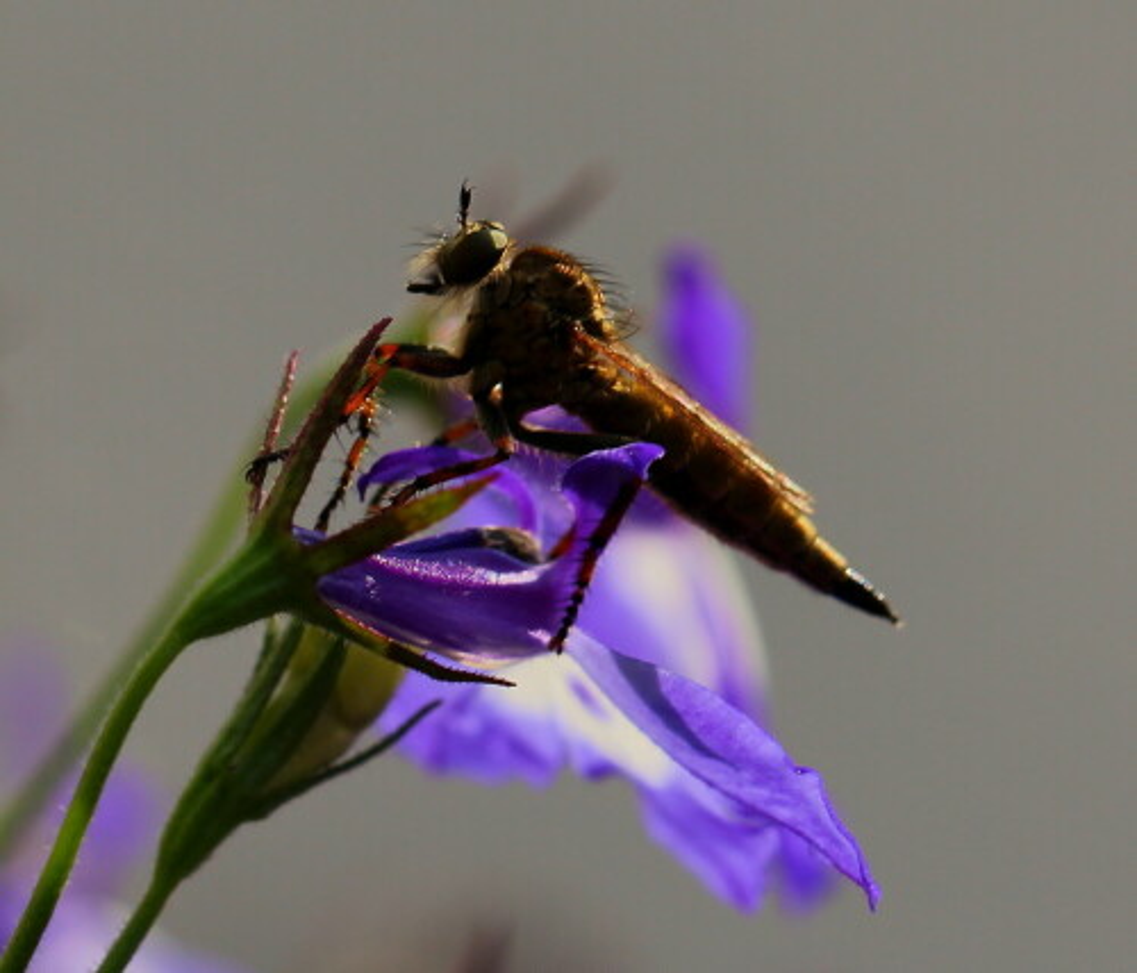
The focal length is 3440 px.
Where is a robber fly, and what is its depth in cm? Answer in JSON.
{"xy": [610, 394], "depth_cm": 9.9}
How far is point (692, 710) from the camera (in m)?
0.085
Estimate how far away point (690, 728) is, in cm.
8.5
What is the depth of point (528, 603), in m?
0.088
